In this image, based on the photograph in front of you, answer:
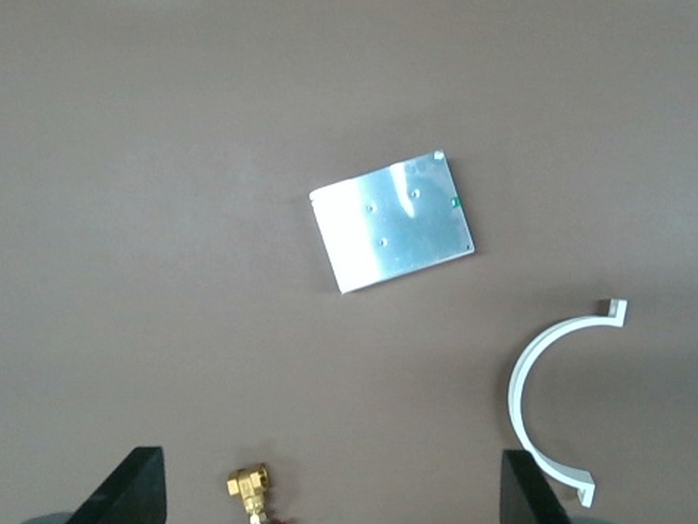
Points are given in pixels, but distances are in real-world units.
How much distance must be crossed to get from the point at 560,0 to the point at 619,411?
15.91 inches

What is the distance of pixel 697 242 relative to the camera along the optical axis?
1.758ft

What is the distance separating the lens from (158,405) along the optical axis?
0.590 metres

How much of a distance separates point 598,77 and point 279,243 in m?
0.351

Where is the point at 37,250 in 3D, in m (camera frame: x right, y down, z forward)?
(-0.321, -0.011, 0.598)

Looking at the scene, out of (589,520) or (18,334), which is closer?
(589,520)

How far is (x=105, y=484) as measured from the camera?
0.427ft

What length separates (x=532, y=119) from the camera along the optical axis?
1.799 ft

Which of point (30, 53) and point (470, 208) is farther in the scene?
point (30, 53)

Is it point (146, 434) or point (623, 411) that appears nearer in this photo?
point (623, 411)

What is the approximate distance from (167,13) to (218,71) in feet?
0.259

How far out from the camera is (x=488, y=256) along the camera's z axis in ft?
1.823

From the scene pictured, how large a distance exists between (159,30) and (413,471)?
51.2 centimetres

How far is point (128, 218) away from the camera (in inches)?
23.15

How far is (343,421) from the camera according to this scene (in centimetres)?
57.3

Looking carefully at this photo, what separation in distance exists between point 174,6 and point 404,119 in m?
0.259

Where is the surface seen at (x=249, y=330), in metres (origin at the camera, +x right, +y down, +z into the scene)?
(-0.100, 0.069, 0.580)

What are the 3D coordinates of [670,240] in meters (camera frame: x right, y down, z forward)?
(0.311, -0.021, 0.538)

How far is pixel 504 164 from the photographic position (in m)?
0.552

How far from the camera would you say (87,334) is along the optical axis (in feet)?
1.952

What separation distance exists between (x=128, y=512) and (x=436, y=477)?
1.588ft
